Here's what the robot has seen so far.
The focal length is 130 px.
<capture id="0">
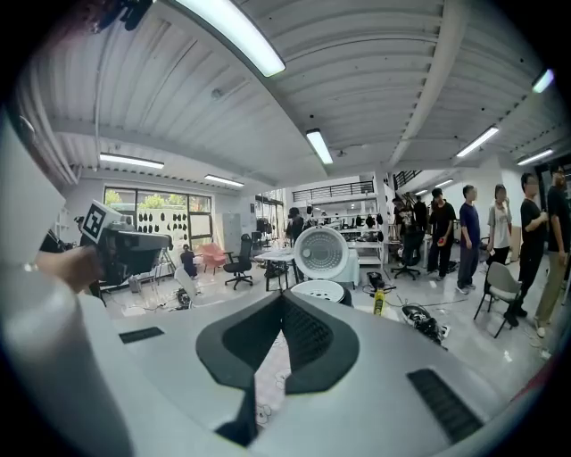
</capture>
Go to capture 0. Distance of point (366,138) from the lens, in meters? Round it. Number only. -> 2.2
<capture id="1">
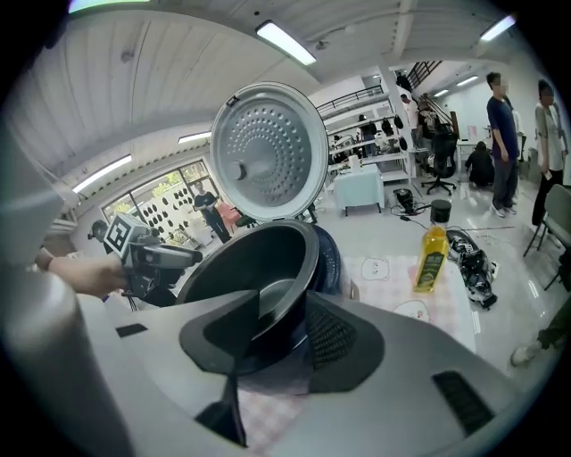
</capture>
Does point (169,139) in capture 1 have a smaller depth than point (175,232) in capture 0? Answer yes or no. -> Yes
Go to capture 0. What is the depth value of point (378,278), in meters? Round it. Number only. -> 2.2
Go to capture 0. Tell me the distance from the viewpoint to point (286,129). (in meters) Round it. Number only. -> 2.0
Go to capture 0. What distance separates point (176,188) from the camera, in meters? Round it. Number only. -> 3.5
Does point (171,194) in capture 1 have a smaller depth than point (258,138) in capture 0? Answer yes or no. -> No
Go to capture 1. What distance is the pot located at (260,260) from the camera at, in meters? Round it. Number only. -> 0.2
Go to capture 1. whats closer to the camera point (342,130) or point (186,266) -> point (186,266)
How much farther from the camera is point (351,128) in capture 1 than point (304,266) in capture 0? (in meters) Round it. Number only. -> 1.6
